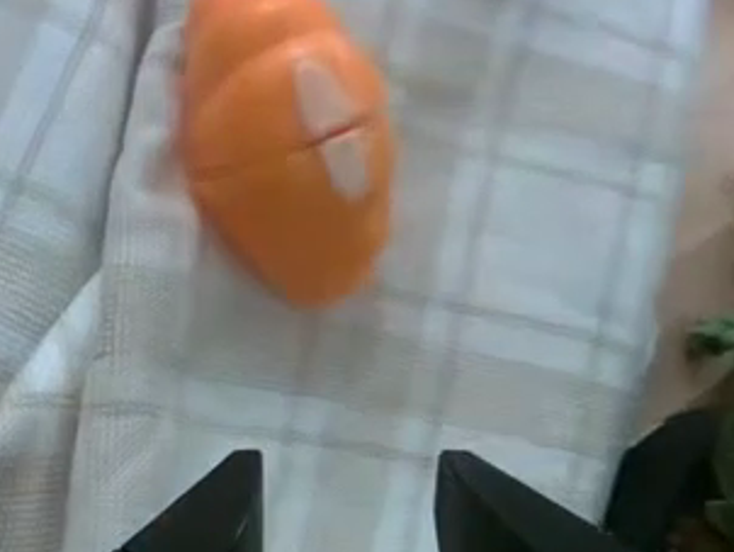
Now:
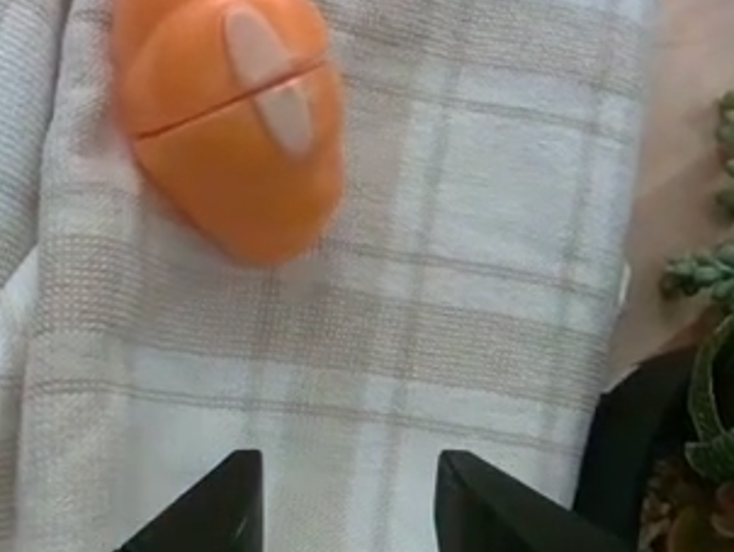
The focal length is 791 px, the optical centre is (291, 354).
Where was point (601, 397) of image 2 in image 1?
[627, 451]
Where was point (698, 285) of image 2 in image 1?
[725, 347]
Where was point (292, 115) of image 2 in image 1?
[350, 165]
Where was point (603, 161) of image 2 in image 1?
[639, 222]
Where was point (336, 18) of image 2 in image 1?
[393, 75]
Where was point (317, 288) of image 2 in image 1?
[358, 328]
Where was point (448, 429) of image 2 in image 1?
hidden
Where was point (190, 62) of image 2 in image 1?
[259, 110]
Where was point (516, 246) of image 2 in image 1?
[552, 300]
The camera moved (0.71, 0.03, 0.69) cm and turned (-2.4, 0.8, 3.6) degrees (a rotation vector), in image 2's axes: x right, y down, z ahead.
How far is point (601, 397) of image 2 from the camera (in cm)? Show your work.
In image 1: (627, 451)
Lens distortion: small
With the camera's turn undone = (627, 451) rotated by (2.4, -0.8, -3.6) degrees = (617, 396)
Parallax in x = 617 - 601 = 16 px
Pixels from centre = 617 - 291 = 326 px
Depth = (focal length * move right - pixels from centre * move ahead) / parallax = (791 * 0.71 - 326 * 0.69) / 16 = (561.61 - 224.94) / 16 = 336.67 / 16 = 21.0 cm
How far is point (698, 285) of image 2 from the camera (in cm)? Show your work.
In image 1: (725, 347)
Lens distortion: small
With the camera's turn undone = (725, 347) rotated by (2.4, -0.8, -3.6) degrees = (709, 287)
Parallax in x = 709 - 698 = 11 px
Pixels from centre = 709 - 291 = 418 px
Depth = (focal length * move right - pixels from centre * move ahead) / parallax = (791 * 0.71 - 418 * 0.69) / 11 = (561.61 - 288.42) / 11 = 273.19 / 11 = 24.8 cm
